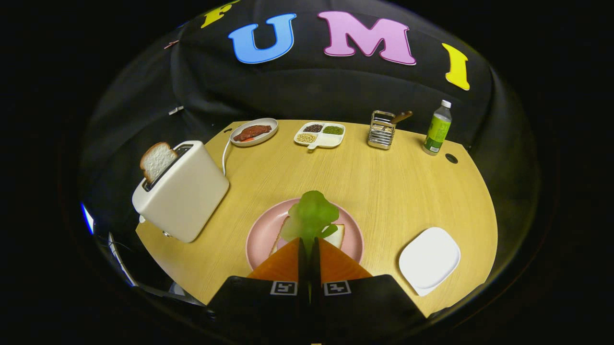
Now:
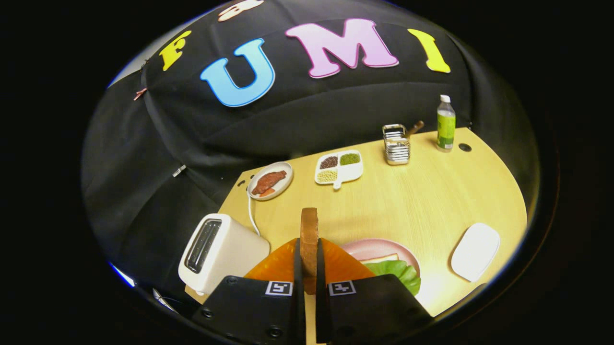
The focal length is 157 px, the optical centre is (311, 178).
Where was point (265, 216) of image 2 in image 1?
[237, 160]
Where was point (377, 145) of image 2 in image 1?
[364, 127]
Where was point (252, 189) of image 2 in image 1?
[235, 135]
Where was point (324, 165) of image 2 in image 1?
[308, 129]
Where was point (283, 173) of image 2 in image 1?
[268, 128]
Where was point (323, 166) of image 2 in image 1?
[306, 129]
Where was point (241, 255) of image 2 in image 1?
[196, 183]
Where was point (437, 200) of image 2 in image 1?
[402, 187]
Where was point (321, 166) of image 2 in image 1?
[305, 130]
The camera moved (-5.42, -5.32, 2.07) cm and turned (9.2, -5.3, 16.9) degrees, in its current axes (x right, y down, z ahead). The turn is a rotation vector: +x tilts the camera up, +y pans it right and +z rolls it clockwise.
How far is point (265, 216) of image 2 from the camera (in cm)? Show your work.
Same point in image 1: (237, 160)
Lens distortion: too large to triangulate
Depth ≈ 48.0 cm
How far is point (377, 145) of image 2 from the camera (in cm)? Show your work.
Same point in image 1: (364, 127)
Lens distortion: too large to triangulate
Depth ≈ 56.6 cm
